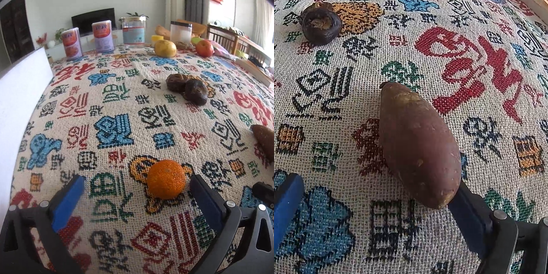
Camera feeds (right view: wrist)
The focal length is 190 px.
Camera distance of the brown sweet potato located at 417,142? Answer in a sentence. The z-distance from the camera to the brown sweet potato located at 417,142 is 9cm.
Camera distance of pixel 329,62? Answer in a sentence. The z-distance from the camera to pixel 329,62 is 15cm.
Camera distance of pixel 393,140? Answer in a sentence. The z-distance from the camera to pixel 393,140 is 10cm.
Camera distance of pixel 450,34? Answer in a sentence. The z-distance from the camera to pixel 450,34 is 20cm.
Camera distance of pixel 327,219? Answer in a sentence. The z-distance from the camera to pixel 327,219 is 10cm.
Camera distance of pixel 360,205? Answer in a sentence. The z-distance from the camera to pixel 360,205 is 11cm.
